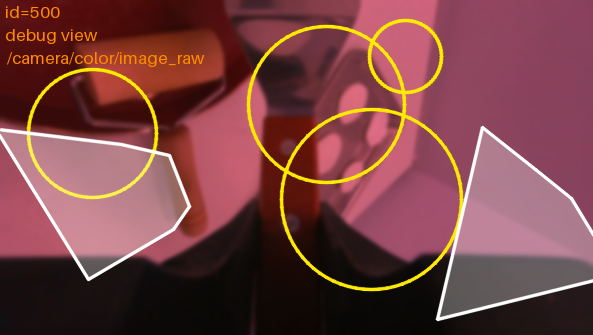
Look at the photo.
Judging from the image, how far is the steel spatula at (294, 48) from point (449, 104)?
58.9 centimetres
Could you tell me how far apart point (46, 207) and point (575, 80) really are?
65.8 centimetres
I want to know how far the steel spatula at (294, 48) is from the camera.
12.2 centimetres
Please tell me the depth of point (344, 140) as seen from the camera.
49.3 centimetres
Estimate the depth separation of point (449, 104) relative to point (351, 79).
18.2 centimetres
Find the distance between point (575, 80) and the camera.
43.5 centimetres
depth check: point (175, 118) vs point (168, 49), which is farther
point (175, 118)
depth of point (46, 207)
24.2 centimetres
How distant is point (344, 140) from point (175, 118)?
30.2 centimetres
